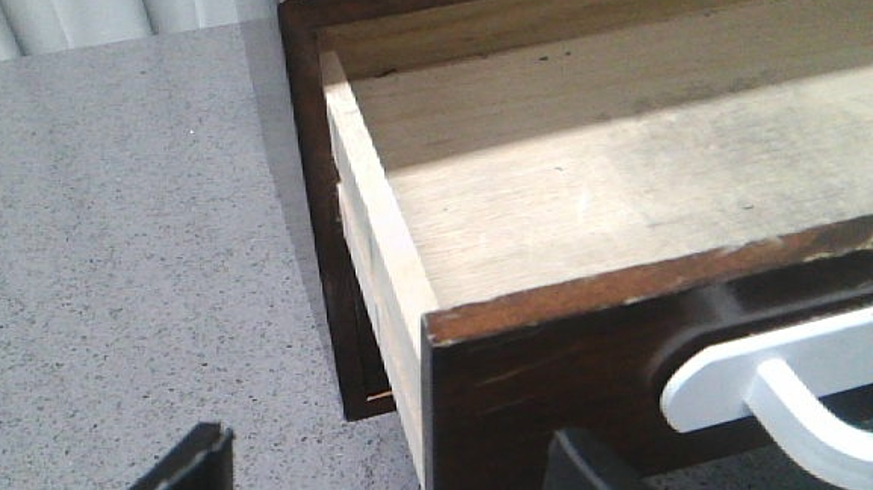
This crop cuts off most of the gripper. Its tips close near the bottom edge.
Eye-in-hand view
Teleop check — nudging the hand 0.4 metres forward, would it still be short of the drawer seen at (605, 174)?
No
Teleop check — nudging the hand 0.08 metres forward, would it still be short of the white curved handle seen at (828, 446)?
No
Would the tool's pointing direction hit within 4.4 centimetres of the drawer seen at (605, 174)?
No
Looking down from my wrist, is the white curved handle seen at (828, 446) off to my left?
No
